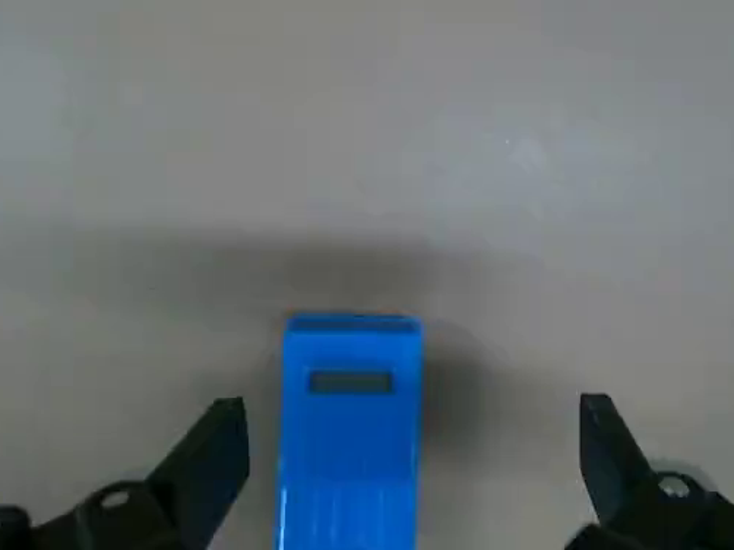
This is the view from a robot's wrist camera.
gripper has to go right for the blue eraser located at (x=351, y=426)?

No.

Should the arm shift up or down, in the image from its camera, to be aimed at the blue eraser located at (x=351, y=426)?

Down.

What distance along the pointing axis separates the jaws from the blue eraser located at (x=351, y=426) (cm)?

5.0 cm.

